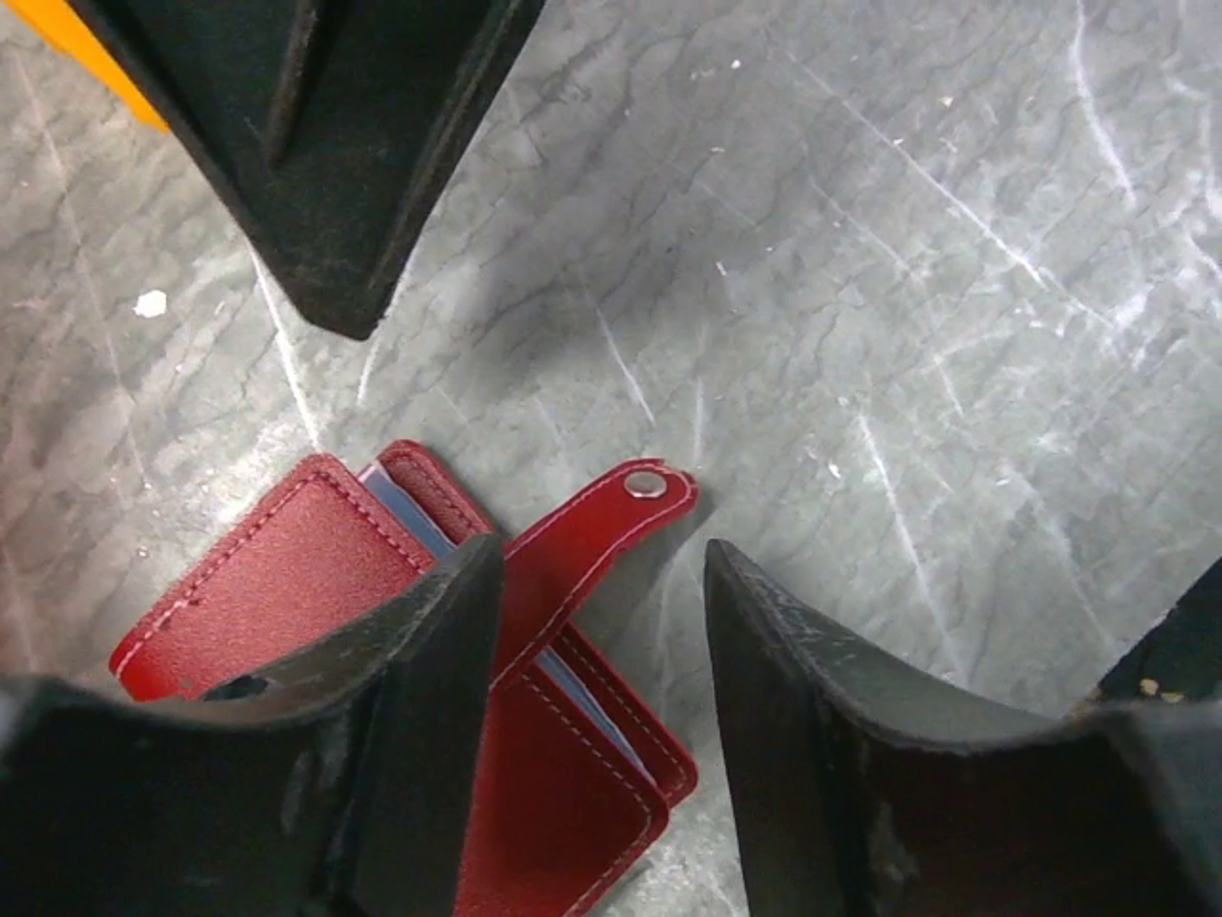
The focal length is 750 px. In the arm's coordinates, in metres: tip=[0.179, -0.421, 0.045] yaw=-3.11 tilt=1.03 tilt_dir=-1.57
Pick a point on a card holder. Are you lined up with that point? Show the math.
Card holder: pixel (583, 774)
Going straight down, the gripper lands at: (611, 560)
Error right in the picture: about -0.005 m
Error up in the picture: about -0.044 m
Picture right, in the arm's axes = (cos(yaw), sin(yaw)) = (cos(-3.11), sin(-3.11)) = (-1.000, -0.032)
Picture up, in the arm's axes = (-sin(yaw), cos(yaw)) = (0.032, -1.000)
Move = error right * picture right + error up * picture up = -0.005 * (-1.000, -0.032) + (-0.044) * (0.032, -1.000) = (0.004, 0.044) m
Goal = tip + move = (0.179, -0.421) + (0.004, 0.044) = (0.183, -0.377) m
Distance to move = sqrt(0.004^2 + 0.044^2) = 0.044 m
Lined up (within 0.02 m)? 0.044 >= 0.02, so no
